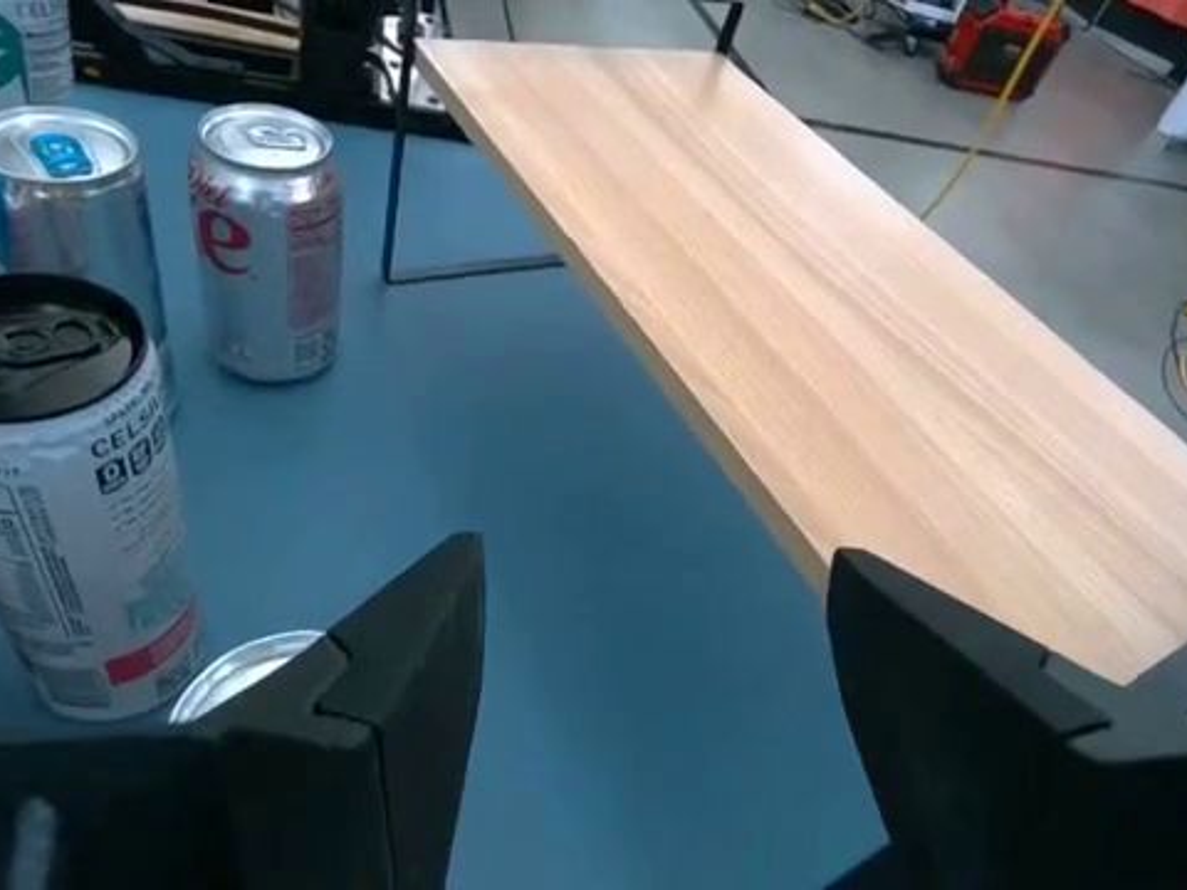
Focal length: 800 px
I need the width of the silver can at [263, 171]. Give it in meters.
About 0.062 m, judging by the image.
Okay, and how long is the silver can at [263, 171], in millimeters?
Around 129 mm long.
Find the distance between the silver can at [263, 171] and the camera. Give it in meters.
0.338 m, roughly.
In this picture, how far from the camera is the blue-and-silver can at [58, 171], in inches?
It's roughly 11.0 in from the lens.
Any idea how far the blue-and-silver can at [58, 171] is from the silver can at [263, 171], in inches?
Around 3.1 in, point to point.
